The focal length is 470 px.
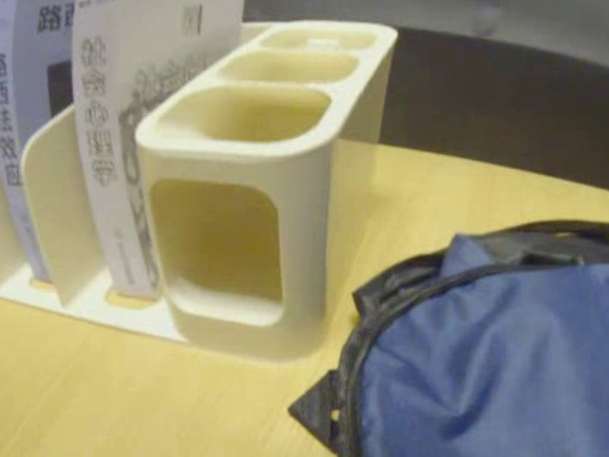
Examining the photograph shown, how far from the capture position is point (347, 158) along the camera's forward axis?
282 mm

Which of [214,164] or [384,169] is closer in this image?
[214,164]

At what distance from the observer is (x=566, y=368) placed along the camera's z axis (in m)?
0.213

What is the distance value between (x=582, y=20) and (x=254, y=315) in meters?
0.560

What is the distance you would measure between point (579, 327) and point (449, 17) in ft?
1.693

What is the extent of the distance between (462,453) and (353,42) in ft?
1.279

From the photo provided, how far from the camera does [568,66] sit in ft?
1.699

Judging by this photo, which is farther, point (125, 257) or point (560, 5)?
point (560, 5)

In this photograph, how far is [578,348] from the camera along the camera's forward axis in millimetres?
223

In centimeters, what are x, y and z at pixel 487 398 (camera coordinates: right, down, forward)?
(9.0, 9.4, 20.7)

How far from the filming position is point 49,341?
343 mm

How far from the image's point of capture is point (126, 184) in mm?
299

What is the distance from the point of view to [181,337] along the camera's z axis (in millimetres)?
326

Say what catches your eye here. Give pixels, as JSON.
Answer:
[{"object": "white bookshelf", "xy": [229, 202]}]

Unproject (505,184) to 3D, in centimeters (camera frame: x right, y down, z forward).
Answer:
(25.4, -7.5, 57.5)

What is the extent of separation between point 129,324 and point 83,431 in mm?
104

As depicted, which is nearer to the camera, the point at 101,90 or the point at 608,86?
the point at 101,90

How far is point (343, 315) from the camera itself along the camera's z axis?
34.0 cm
